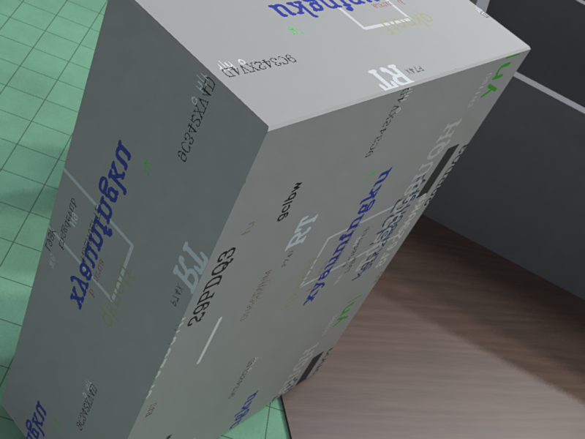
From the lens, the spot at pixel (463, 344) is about 49.2 centimetres away.
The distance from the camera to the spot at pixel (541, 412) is 47.6 centimetres.
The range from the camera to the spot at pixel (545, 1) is 65.8 centimetres.
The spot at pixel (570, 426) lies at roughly 47.6 centimetres from the camera.
